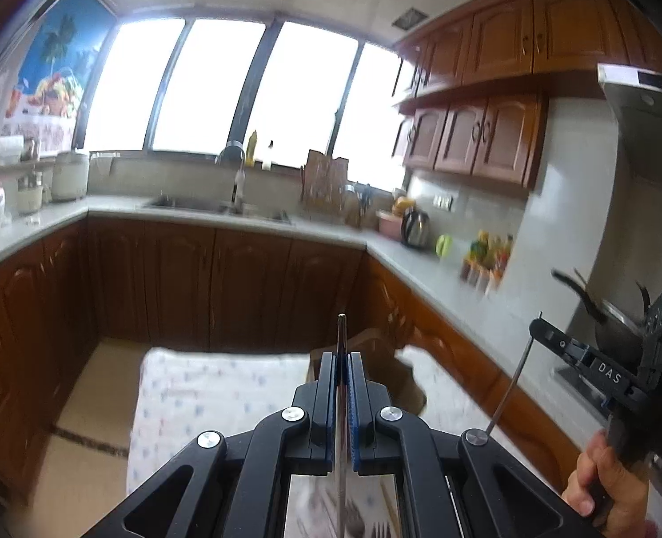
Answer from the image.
(1) Find the depth of the point at (399, 287). Answer in millimeters. Roughly is fine.
Solution: Roughly 1007 millimetres from the viewpoint.
(2) Find the depth of the point at (158, 93). Answer in millimeters. Roughly is fine.
Solution: Close to 1318 millimetres.
(3) the camera and the point at (534, 445) less than 150 millimetres apart? Answer yes or no.
Solution: no
(4) If I'm looking through this camera, how far away is the point at (250, 335) in millimeters? Roughly is fine.
Solution: The point at (250, 335) sits about 1365 millimetres away.
(5) What distance separates the point at (236, 76) from the point at (320, 401) in millimeters? Roughly is fine.
Solution: Just about 2052 millimetres.
